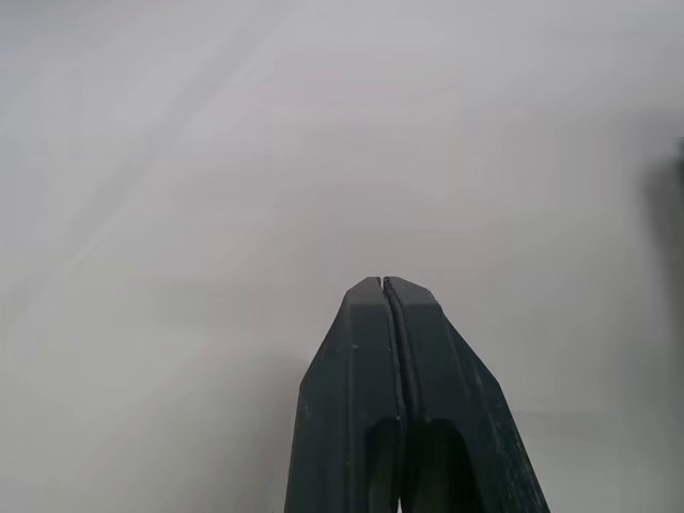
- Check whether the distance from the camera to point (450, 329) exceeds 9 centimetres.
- No
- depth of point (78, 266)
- 16.1 centimetres
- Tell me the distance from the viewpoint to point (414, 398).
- 6.0 centimetres
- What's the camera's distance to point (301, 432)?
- 5.9 centimetres
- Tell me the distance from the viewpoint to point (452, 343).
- 6.7 centimetres
